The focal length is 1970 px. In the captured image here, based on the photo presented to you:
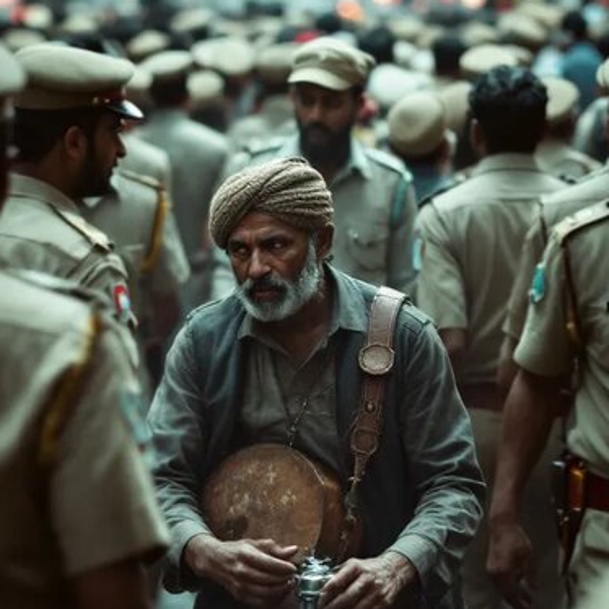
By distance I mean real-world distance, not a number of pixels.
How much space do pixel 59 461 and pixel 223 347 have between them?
5.97 ft

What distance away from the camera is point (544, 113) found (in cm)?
734

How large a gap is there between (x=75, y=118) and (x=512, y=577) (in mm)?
1767

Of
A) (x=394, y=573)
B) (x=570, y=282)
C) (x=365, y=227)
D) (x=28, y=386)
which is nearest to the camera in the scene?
(x=28, y=386)

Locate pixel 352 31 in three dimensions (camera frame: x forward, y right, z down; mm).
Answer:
(18244, 445, -2528)

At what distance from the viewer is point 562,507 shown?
18.1ft

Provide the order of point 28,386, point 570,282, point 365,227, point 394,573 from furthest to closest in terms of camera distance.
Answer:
point 365,227 → point 570,282 → point 394,573 → point 28,386

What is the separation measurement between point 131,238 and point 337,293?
279cm

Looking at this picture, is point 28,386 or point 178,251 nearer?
point 28,386

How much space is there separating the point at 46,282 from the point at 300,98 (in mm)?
5171

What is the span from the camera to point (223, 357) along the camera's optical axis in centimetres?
479

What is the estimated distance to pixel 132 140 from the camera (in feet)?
30.4

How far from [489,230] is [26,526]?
436cm

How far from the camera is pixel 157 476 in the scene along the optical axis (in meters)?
4.71

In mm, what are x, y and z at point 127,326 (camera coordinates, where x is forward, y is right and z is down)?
(5040, -452, 56)

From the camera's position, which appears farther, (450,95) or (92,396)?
(450,95)

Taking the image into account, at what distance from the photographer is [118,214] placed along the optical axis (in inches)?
294

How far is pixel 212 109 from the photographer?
1308cm

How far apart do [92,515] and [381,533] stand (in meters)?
1.79

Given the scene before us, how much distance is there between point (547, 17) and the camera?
19.3 metres

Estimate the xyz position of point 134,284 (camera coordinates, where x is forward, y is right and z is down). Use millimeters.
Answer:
(7563, -654, -78)

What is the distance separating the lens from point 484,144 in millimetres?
7393

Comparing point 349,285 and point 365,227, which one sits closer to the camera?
point 349,285
